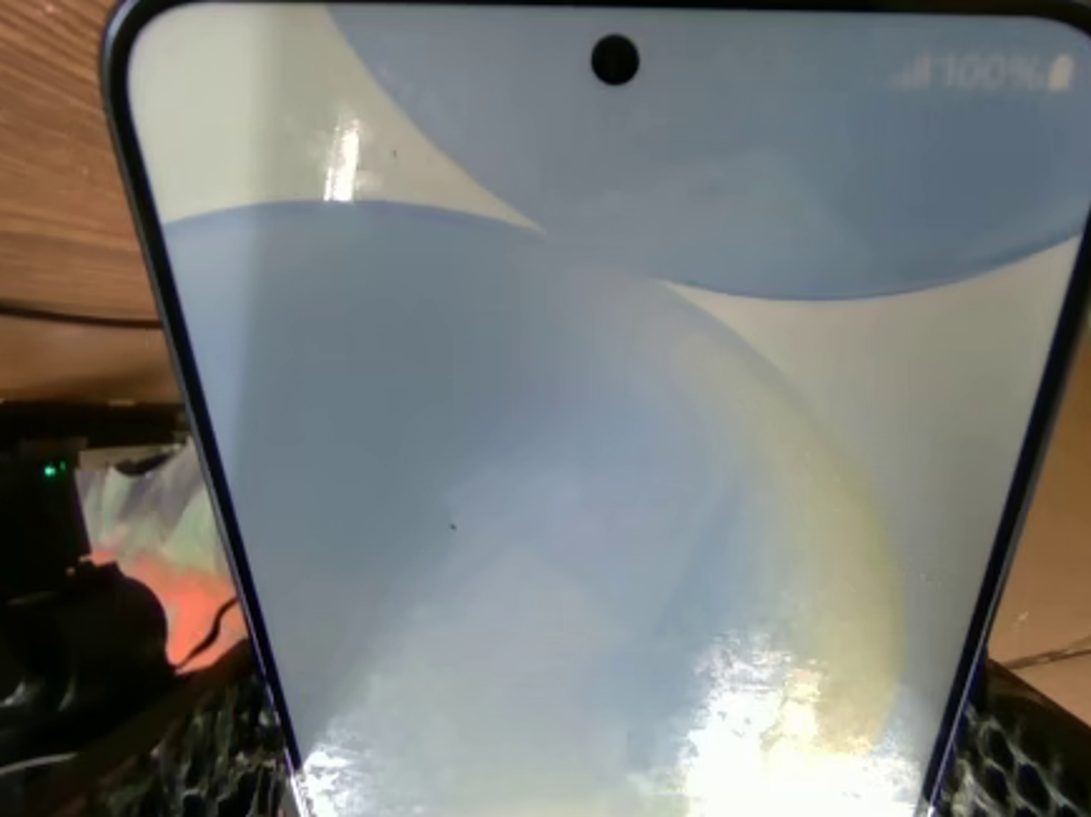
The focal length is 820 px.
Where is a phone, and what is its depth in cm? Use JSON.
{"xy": [623, 246], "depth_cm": 6.3}
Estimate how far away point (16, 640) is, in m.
0.39
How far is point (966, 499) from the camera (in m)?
0.07
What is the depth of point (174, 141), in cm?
6.0
